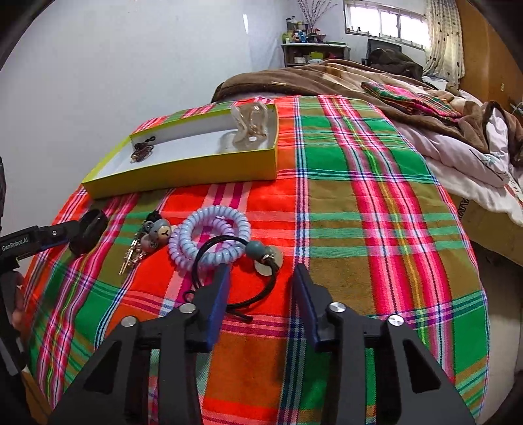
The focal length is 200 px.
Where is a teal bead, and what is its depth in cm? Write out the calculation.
Position in the image: (255, 250)
Edge pixels: (247, 244), (263, 255)
Apparent size = √((263 − 247)² + (255 − 244)²) = 19 px
Real size ≈ 1.3 cm
Distance from the camera = focal length × real size / apparent size = 200 × 1.3 / 19 = 13.7 cm
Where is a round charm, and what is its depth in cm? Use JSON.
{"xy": [262, 269], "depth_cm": 12.7}
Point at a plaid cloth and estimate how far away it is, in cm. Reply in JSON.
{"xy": [355, 205], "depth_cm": 15.5}
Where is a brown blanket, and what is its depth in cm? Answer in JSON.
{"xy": [338, 77], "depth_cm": 61.2}
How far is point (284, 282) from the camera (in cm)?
12.1
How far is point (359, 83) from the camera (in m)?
0.628
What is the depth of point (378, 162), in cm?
18.8
